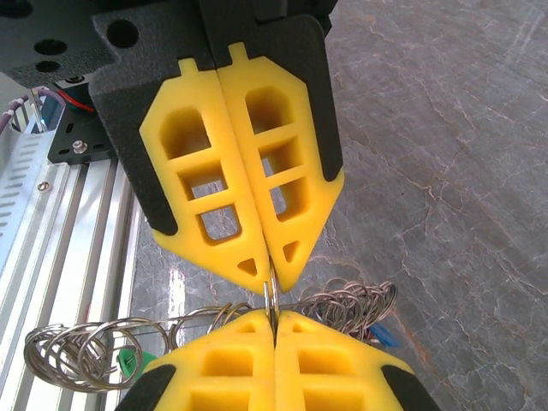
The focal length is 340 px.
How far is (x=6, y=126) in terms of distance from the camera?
0.376 meters

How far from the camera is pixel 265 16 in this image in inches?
2.97

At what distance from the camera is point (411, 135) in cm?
31.0

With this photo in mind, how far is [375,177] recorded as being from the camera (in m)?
0.286

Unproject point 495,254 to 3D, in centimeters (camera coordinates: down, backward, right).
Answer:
(3.7, -23.7, 15.6)

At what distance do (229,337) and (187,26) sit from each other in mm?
70

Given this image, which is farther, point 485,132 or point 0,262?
point 485,132

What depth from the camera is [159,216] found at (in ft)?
0.265

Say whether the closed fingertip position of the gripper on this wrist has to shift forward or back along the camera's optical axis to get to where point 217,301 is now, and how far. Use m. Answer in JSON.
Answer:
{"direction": "forward", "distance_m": 0.144}

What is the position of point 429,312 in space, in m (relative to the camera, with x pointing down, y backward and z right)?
(0.072, -0.219, 0.100)

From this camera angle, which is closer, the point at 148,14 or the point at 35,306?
the point at 148,14

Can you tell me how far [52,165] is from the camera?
13.10 inches

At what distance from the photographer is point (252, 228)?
87mm

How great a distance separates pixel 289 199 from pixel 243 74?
0.040 m

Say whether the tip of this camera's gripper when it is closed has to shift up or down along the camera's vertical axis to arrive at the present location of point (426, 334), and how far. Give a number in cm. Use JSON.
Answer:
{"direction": "down", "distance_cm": 4.9}

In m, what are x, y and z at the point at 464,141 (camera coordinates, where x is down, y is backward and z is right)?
(-0.055, -0.299, 0.169)

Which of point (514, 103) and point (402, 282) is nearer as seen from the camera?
point (402, 282)

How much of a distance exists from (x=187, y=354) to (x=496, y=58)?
43.4cm

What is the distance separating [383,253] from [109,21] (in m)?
0.223

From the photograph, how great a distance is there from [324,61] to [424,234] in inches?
8.10

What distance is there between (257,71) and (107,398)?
229 millimetres

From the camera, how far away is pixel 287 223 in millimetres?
91

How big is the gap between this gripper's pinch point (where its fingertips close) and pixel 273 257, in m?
0.020

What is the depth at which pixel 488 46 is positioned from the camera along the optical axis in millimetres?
375

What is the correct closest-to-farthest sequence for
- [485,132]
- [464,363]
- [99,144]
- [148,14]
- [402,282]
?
[148,14] < [464,363] < [402,282] < [485,132] < [99,144]

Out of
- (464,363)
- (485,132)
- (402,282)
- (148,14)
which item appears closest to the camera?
(148,14)

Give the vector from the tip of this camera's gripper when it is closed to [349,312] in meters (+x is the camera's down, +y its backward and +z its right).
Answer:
(0.018, -0.069, 0.035)
